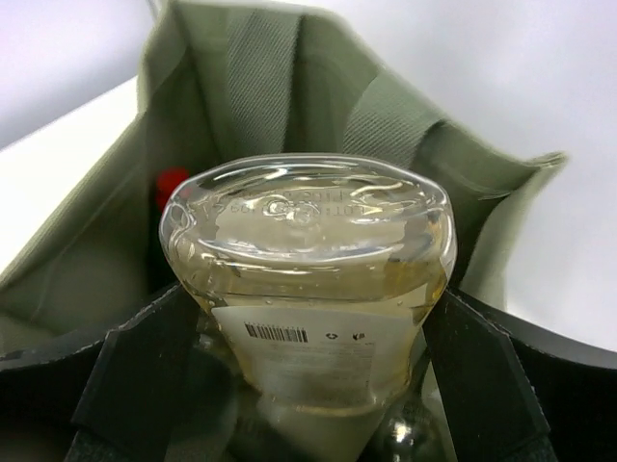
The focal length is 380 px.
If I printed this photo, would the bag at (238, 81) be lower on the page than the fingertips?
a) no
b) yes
a
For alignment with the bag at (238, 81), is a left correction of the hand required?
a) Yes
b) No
a
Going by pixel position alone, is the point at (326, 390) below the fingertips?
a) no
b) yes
b
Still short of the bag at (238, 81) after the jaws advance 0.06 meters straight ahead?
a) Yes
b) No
a
